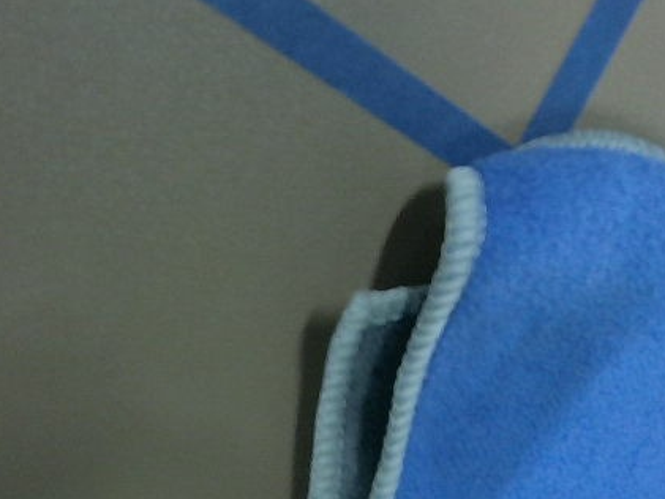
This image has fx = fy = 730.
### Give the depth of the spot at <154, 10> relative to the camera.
About 11.7 cm.

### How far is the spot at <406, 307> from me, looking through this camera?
About 13.5 cm.

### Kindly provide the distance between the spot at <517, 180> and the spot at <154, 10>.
About 7.1 cm.

